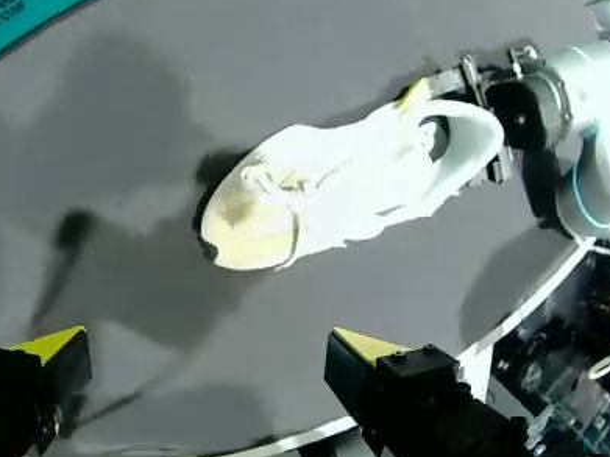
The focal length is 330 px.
Please tell me the depth of the surface at [159, 403] as seen from the camera. Report lengths in cm. Digits only.
Answer:
35.2
How far off is the surface at [63, 253] from the surface at [109, 113]? Report lengths in cm. Digits only.
Answer:
15.9
Of the surface at [305, 400] and the surface at [109, 113], is the latter farther from the camera? Return a boolean.
Answer:
false
How far is the surface at [503, 158] from where the picture was taken? Report lengths in cm. Digits only.
Answer:
29.9
What's the 3D distance the surface at [275, 99] to the surface at [503, 158]? Report lengths in cm. Digits only.
Answer:
24.7
How far is the surface at [305, 400] from the surface at [159, 403]? Report lengths in cm. Digits only.
Answer:
19.0
Tell me the distance from the viewpoint to the surface at [63, 253]. Report lengths in cm. Digits only.
Answer:
28.1
